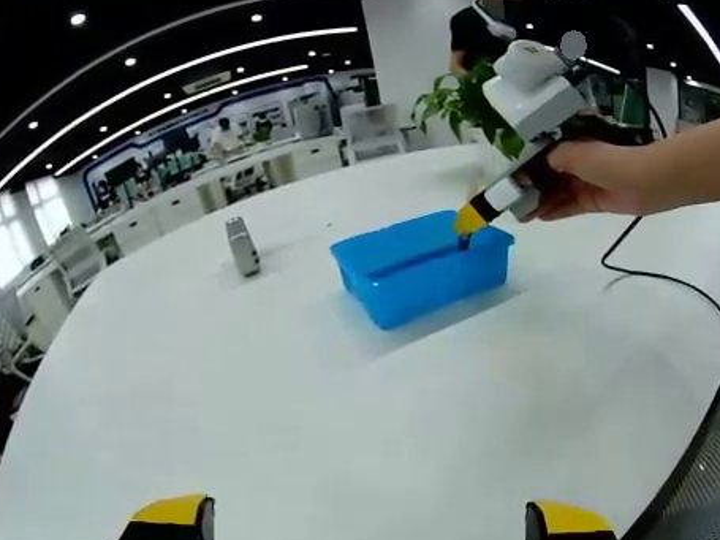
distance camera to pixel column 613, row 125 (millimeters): 193
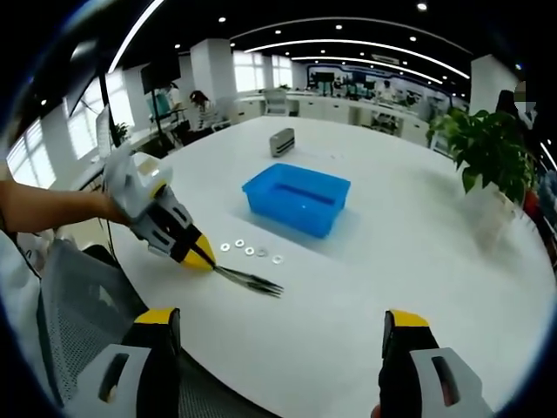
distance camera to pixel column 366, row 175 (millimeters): 447
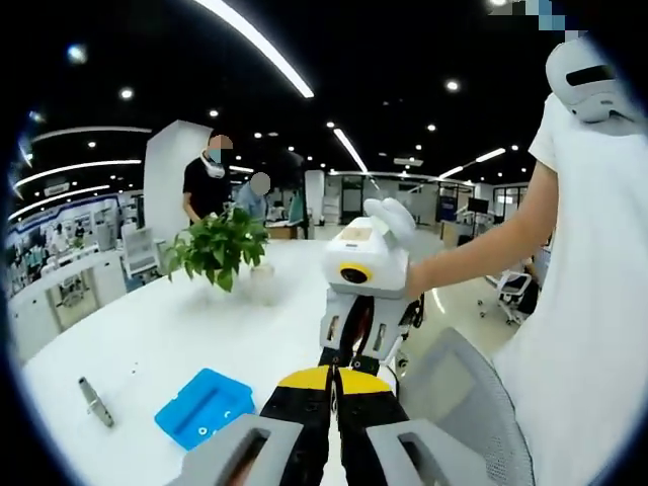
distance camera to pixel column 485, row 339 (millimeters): 1491
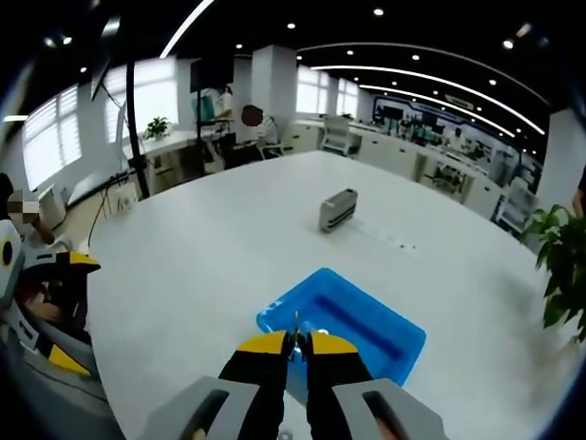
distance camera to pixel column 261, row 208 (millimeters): 501
